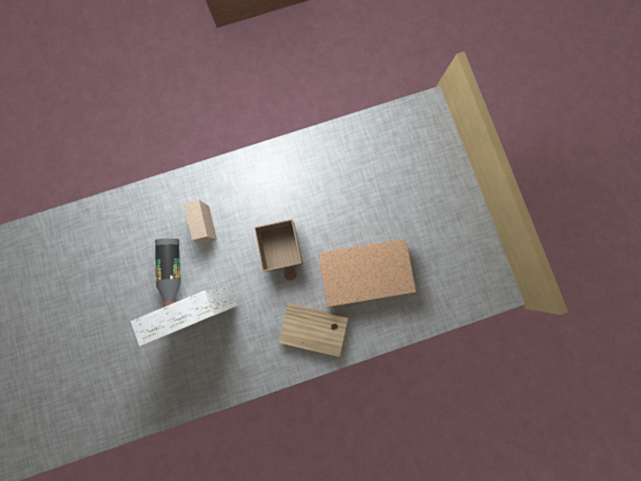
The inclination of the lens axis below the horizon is 84°.
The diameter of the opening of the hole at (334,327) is 0.019 m.
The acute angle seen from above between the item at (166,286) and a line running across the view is 85°.
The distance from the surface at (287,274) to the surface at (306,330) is 0.147 m.
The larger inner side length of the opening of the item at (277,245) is 0.105 m.
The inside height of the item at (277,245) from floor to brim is 0.073 m.
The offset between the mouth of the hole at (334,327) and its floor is 0.020 m.
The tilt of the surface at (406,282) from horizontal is 0°.
